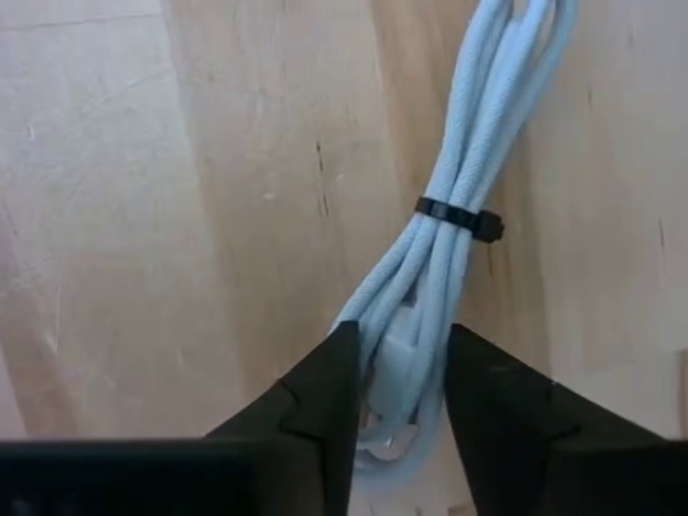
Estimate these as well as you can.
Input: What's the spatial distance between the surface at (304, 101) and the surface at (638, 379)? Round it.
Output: around 13 cm
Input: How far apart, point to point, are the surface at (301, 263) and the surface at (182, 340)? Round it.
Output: around 3 cm
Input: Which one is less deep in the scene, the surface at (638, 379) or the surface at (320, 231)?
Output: the surface at (320, 231)
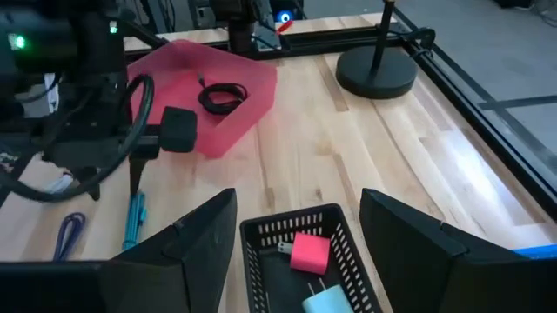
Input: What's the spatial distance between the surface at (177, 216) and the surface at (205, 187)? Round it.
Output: around 6 cm
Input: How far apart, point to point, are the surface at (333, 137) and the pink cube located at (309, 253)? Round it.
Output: around 22 cm
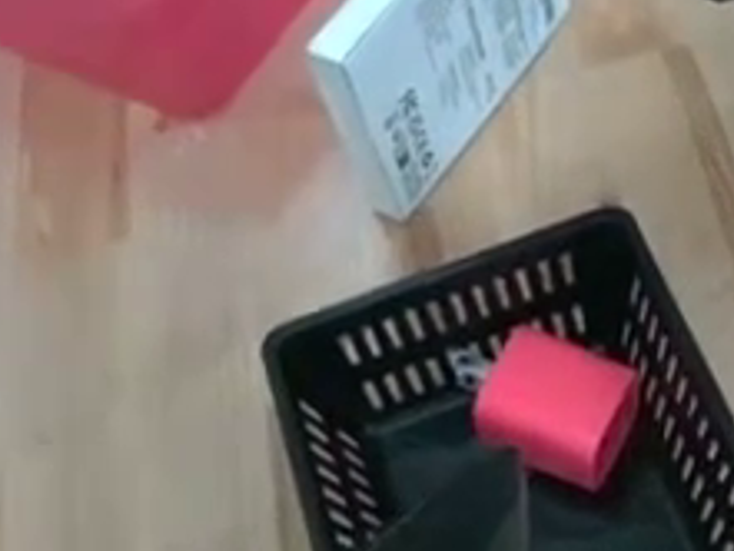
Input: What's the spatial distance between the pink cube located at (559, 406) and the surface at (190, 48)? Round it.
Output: around 20 cm
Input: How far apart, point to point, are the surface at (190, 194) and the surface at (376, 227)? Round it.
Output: around 8 cm
